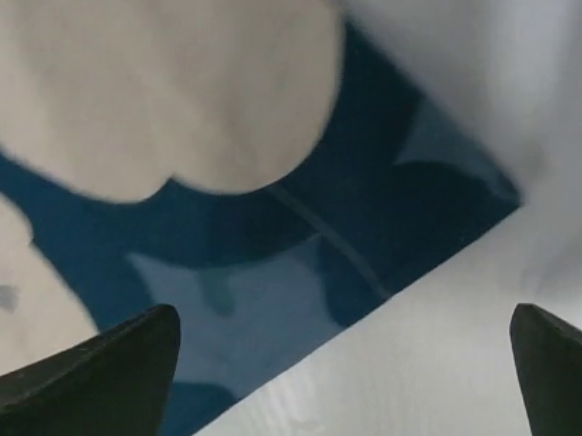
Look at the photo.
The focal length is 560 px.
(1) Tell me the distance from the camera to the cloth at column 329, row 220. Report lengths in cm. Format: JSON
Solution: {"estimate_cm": 15.1}
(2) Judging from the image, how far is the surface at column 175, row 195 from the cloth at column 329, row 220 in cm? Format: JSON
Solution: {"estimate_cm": 4.5}
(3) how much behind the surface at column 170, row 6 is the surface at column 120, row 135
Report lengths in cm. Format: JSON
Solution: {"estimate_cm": 2.4}
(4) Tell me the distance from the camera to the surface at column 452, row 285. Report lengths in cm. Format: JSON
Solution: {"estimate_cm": 15.0}
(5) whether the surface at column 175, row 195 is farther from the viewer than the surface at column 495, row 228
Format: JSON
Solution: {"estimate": true}
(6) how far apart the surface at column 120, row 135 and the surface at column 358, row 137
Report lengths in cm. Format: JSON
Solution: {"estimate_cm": 6.5}
